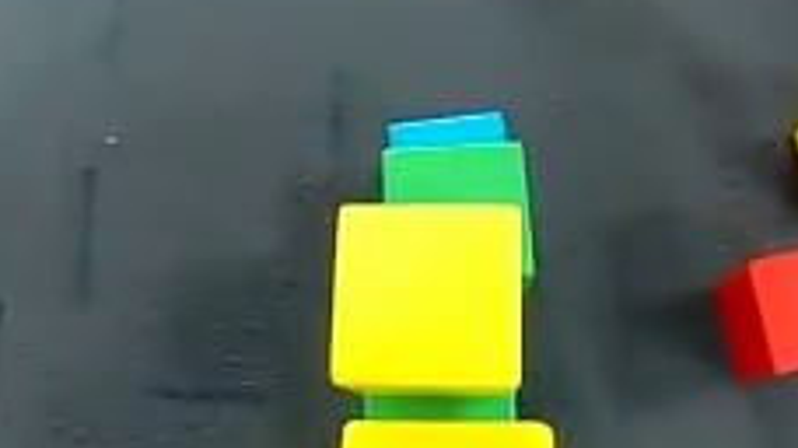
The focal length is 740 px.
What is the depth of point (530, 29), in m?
0.239
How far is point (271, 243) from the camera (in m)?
0.219
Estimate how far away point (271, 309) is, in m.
0.213
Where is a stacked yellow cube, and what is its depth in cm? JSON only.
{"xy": [428, 295], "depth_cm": 12.3}
